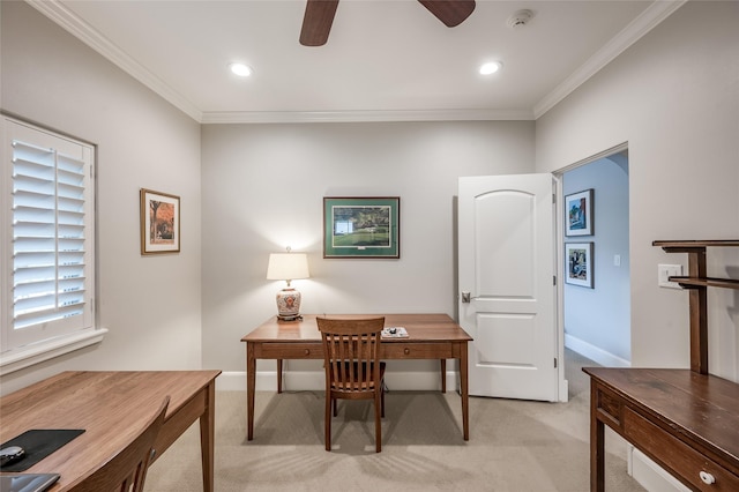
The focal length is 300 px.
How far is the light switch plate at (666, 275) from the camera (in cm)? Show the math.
Endpoints: (657, 272), (683, 272)
Actual span: about 14.0 cm
Apparent span = 683 - 657 = 26 px
Depth = focal length * actual span / apparent span = 300 * 14.0 / 26 = 161.5 cm
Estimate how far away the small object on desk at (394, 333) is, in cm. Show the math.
Endpoints: (381, 332), (407, 332)
Actual span: about 20.0 cm
Apparent span = 407 - 381 = 26 px
Depth = focal length * actual span / apparent span = 300 * 20.0 / 26 = 230.8 cm
